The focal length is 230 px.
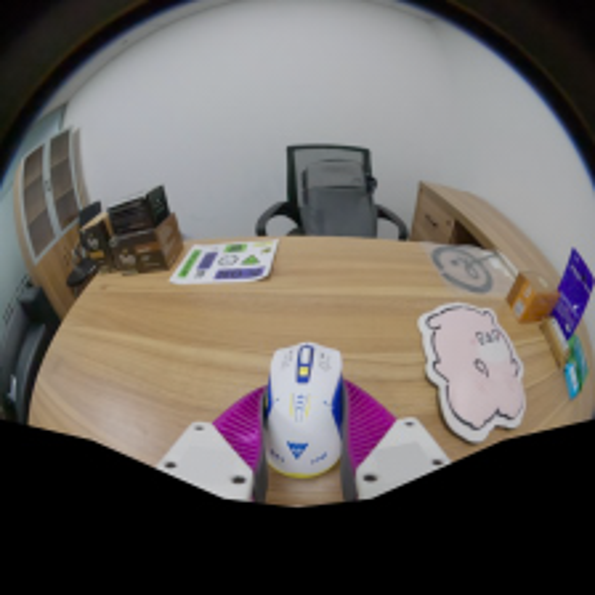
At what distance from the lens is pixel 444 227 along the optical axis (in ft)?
2.938

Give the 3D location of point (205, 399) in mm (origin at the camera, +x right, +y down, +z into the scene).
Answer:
(-105, 118, 233)

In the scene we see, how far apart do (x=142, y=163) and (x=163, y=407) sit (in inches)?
76.27

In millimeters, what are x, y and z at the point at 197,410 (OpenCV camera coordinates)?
(-113, 128, 222)

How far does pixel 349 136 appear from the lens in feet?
3.783

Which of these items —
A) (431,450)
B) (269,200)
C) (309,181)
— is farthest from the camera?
(269,200)

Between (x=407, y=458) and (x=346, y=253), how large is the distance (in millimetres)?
410

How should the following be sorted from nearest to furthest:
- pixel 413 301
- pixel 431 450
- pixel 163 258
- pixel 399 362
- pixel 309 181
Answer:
pixel 431 450
pixel 399 362
pixel 413 301
pixel 163 258
pixel 309 181

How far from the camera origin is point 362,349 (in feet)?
0.908

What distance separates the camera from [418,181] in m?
1.248

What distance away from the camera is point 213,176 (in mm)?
1402

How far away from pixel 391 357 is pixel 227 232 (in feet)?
5.425

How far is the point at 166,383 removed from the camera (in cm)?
24.5

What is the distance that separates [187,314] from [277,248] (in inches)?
8.98

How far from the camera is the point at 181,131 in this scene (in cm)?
116.1

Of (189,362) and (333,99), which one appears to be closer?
(189,362)

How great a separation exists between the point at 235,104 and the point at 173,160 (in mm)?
613

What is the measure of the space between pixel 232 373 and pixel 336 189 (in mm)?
934

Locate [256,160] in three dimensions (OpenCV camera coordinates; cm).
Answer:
(-27.3, -89.3, 132.2)

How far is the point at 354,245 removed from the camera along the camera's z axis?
46.8 cm

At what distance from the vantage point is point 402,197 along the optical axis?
4.403 ft

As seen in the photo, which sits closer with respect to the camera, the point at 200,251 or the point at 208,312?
the point at 208,312

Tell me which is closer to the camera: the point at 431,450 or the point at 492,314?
the point at 431,450
